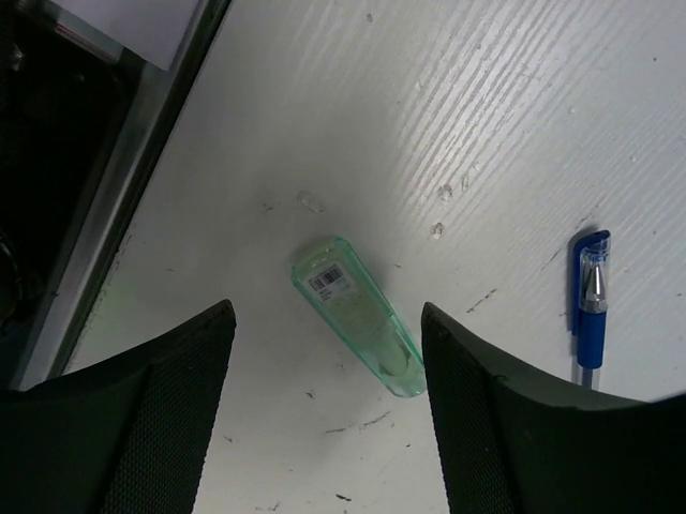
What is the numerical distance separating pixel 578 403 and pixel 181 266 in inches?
6.05

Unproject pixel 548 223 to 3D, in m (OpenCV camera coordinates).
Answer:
(0.083, -0.016, 0.170)

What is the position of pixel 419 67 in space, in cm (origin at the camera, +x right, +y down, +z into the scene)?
(2.7, -6.8, 14.6)

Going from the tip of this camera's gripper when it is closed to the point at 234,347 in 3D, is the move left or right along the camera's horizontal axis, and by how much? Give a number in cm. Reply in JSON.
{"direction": "left", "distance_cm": 4.4}

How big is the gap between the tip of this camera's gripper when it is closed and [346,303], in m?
0.021

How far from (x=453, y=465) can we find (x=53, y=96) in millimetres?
171

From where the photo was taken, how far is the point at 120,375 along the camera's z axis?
8.2cm

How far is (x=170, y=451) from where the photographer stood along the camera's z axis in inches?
3.76

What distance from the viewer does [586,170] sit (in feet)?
0.529

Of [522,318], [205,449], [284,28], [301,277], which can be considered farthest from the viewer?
[522,318]

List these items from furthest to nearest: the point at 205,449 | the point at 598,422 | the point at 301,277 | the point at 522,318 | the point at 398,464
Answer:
the point at 398,464
the point at 522,318
the point at 301,277
the point at 205,449
the point at 598,422

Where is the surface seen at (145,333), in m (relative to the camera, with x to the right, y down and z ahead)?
(-0.090, 0.032, 0.189)

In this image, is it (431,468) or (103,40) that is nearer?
(103,40)

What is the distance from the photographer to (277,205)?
0.541 feet

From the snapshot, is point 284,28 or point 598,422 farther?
point 284,28

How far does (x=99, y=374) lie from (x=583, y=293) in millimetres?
178

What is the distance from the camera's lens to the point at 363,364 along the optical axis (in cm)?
19.7

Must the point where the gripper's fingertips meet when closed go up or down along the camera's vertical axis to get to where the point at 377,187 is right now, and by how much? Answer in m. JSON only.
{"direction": "up", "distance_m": 0.046}

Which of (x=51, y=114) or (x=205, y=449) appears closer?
(x=205, y=449)

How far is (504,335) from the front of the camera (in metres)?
0.191

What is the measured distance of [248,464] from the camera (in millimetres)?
223

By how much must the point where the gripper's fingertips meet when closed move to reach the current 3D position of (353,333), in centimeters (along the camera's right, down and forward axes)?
(1.0, 1.3, 2.6)

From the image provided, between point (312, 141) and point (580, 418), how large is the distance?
0.130 m

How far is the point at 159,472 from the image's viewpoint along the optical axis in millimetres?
89

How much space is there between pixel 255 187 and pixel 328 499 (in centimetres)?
18.0

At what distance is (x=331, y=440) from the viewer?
0.710ft

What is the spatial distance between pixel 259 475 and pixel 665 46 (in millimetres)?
260
